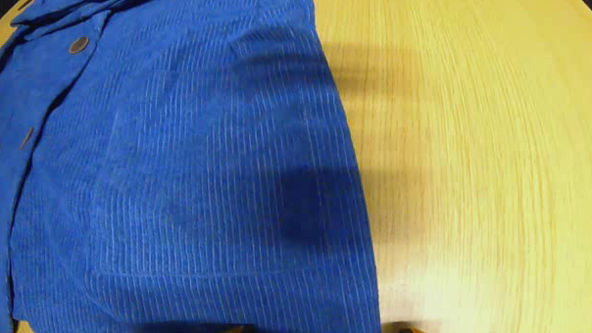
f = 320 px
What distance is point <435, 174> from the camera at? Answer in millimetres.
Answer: 155 mm
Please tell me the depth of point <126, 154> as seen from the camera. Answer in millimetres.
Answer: 161 mm
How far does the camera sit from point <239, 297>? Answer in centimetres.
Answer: 13.0 cm
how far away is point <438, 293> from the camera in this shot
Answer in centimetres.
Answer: 13.0 cm
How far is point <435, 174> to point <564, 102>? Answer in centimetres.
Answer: 14.7 cm
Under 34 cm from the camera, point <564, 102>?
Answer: Yes
